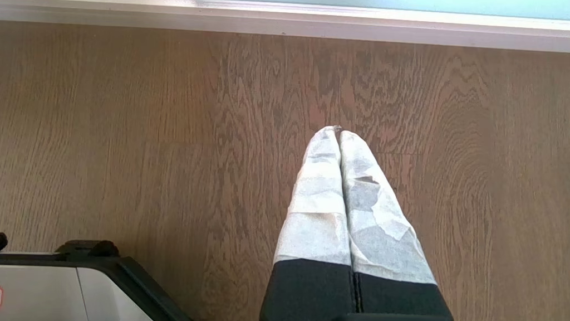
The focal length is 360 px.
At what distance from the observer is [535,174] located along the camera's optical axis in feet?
2.17

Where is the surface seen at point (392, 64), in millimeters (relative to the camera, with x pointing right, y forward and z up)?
(210, 690, 187)

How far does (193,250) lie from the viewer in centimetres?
66.0

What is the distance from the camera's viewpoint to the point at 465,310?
25.09 inches

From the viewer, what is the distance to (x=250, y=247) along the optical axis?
65.8cm

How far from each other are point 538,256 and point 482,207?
0.14m

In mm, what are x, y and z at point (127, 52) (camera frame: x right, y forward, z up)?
(-305, 710, 208)

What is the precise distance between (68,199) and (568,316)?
0.95 meters

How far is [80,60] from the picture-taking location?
709mm

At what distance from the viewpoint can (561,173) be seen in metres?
0.66

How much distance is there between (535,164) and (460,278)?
0.860 feet

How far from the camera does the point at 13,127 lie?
694 millimetres

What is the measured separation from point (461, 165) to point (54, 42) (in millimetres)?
816

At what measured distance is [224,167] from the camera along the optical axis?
26.66 inches

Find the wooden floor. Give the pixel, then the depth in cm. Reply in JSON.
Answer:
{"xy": [112, 143], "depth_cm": 68.7}

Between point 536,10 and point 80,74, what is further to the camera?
point 80,74
